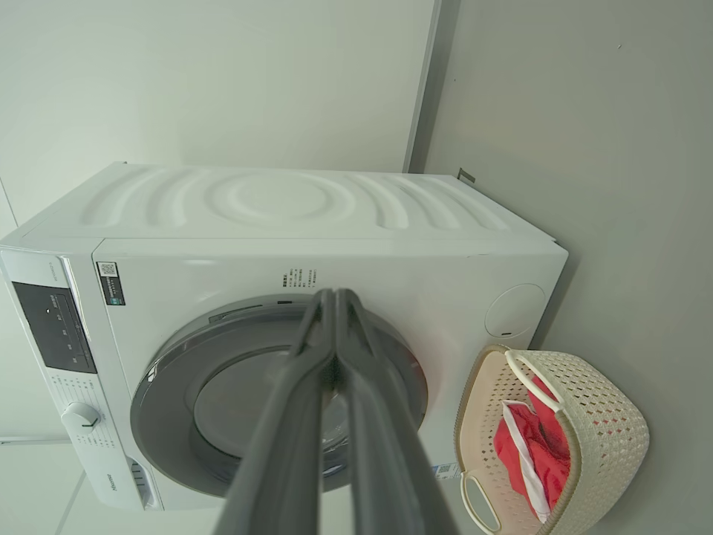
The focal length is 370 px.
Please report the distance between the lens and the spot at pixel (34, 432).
1.461 metres
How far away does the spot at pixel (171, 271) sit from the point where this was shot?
0.451 metres
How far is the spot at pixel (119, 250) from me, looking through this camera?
0.444 metres
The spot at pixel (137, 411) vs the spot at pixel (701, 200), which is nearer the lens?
the spot at pixel (701, 200)
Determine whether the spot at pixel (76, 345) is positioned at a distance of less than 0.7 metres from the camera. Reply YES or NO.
YES
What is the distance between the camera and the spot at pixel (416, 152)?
1.124 metres
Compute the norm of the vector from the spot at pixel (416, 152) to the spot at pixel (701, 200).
0.785 metres
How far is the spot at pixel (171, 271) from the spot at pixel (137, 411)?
0.224 metres
